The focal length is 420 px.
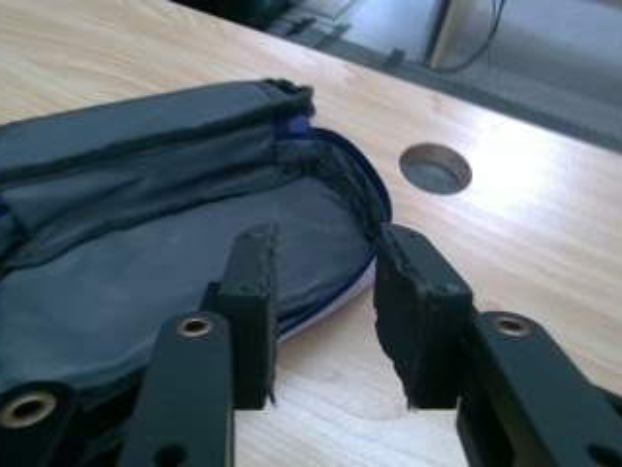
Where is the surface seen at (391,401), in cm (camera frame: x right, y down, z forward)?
(3.8, 8.0, 20.1)

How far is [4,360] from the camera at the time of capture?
188 millimetres

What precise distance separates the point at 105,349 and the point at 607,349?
0.252m

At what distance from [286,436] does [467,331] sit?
14.1 centimetres

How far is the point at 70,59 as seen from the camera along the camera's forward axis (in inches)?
13.68

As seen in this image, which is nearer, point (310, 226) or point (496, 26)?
point (310, 226)

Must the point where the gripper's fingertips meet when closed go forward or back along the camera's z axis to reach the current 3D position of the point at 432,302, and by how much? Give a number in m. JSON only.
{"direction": "back", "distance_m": 0.039}

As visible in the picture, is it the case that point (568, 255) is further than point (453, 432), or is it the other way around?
point (568, 255)

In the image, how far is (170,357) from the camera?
0.062m

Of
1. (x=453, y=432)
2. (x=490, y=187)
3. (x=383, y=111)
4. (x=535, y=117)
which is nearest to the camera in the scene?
(x=453, y=432)

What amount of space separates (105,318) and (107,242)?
0.047 metres

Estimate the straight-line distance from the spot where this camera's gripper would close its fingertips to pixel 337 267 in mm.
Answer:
113

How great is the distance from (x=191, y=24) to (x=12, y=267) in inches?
11.00

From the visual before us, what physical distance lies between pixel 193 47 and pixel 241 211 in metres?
0.202

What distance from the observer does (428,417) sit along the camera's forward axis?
0.650 ft

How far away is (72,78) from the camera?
1.087ft

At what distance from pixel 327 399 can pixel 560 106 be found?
1.607m

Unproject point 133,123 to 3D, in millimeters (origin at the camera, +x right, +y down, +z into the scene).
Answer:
(-99, -61, 230)

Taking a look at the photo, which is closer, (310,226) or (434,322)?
(434,322)

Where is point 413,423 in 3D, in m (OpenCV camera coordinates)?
(0.047, 0.087, 0.196)

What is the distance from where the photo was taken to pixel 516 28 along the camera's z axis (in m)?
1.709

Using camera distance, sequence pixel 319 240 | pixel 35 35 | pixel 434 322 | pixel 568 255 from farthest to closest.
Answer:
pixel 35 35
pixel 568 255
pixel 319 240
pixel 434 322

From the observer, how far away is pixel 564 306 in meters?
0.239

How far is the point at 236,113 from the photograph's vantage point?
0.236 m

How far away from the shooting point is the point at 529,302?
23.8cm

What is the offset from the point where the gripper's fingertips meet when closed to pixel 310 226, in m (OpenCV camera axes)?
(-0.005, -0.010, 0.132)

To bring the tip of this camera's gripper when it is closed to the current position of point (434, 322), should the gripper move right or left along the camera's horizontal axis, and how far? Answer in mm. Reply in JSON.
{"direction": "right", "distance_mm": 18}
